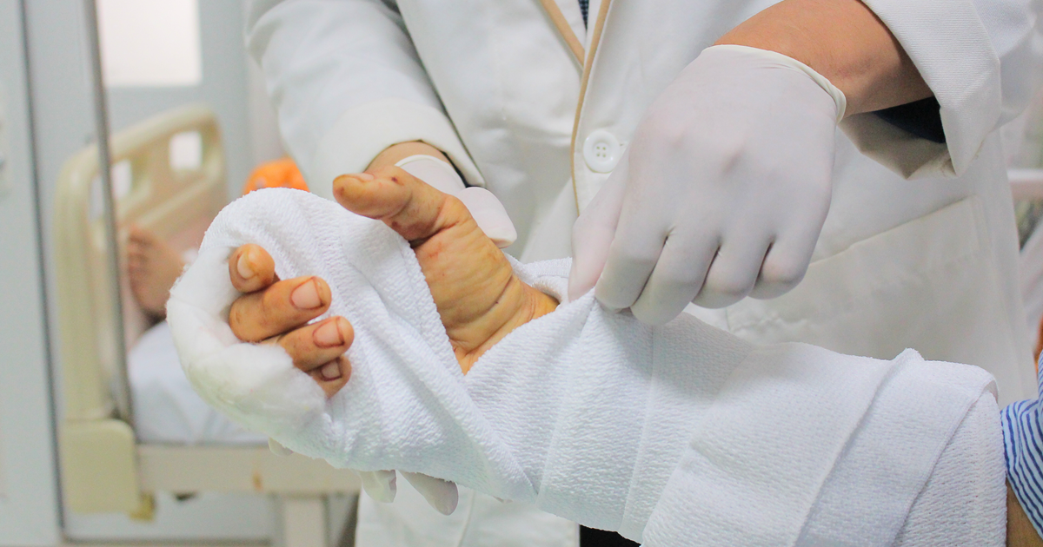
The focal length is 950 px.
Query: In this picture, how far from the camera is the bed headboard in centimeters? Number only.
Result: 186
